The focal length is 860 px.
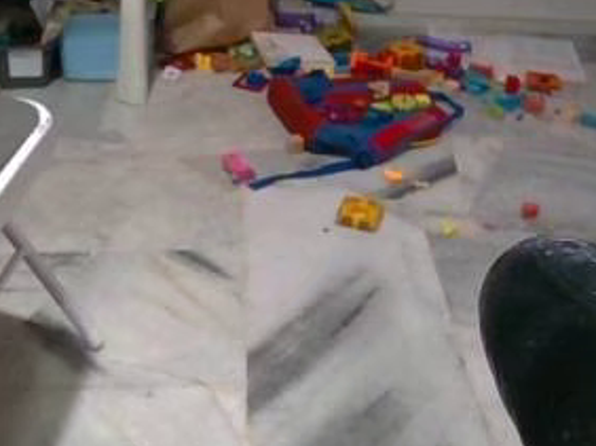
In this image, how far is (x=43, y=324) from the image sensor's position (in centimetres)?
120.9

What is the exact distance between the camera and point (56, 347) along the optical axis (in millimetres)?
1172

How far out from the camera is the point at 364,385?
117.5 centimetres

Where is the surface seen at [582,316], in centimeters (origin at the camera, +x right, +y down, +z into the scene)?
(2.7, 0.9, 8.6)

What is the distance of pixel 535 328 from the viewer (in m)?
0.093

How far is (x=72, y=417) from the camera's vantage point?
1.076 metres

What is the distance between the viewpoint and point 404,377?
1.194m

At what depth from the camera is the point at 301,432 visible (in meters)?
1.096

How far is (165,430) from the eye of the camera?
3.528ft

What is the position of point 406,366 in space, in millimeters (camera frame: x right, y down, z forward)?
(146, 199, 1214)

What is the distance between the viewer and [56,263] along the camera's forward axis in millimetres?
1323

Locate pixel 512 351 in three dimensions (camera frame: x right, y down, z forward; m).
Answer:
(0.023, 0.014, 0.099)
